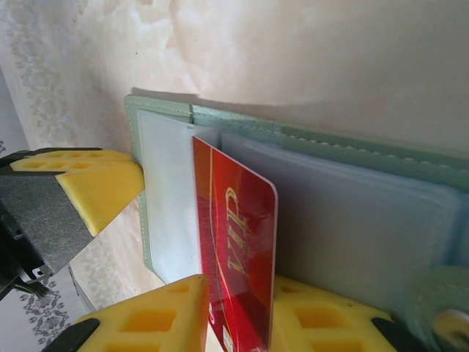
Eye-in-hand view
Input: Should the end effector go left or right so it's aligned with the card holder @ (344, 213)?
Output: right
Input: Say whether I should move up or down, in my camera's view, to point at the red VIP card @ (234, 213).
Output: up
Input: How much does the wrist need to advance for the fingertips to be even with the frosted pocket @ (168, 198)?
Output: about 5.8 cm
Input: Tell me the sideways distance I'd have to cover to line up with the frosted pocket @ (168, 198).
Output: left by 3.3 cm
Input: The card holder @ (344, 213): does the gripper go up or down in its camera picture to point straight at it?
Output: up
